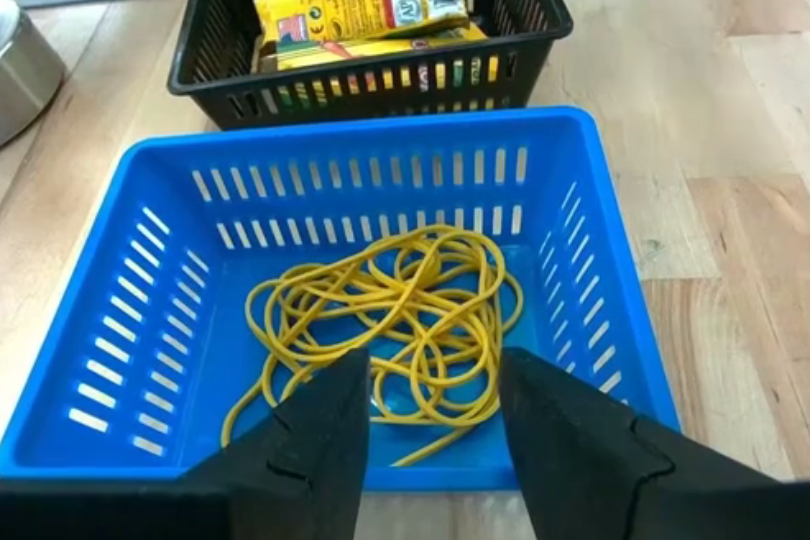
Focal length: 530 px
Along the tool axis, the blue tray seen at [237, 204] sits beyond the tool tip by 9.6 cm.
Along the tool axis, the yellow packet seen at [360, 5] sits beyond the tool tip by 15.9 cm.
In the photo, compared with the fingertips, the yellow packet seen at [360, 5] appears higher.
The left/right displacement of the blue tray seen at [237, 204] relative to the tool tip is 6.6 cm left.
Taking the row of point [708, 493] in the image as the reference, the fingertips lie above it.
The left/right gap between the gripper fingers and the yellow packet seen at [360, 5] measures 2.3 cm left.
